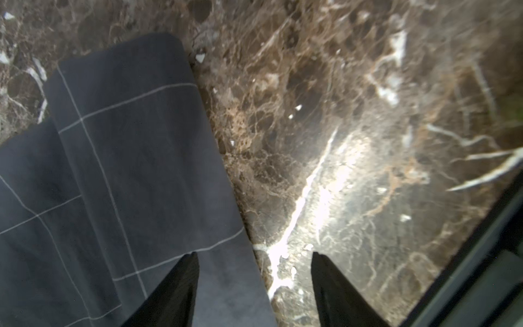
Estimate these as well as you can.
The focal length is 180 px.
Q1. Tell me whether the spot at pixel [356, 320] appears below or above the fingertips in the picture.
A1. below

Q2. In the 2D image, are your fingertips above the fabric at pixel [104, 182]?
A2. no

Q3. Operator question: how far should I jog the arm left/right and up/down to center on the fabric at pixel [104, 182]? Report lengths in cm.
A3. left: 11.6 centimeters, up: 1.2 centimeters

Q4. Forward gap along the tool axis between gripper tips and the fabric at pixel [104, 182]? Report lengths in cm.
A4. 5.3 centimeters

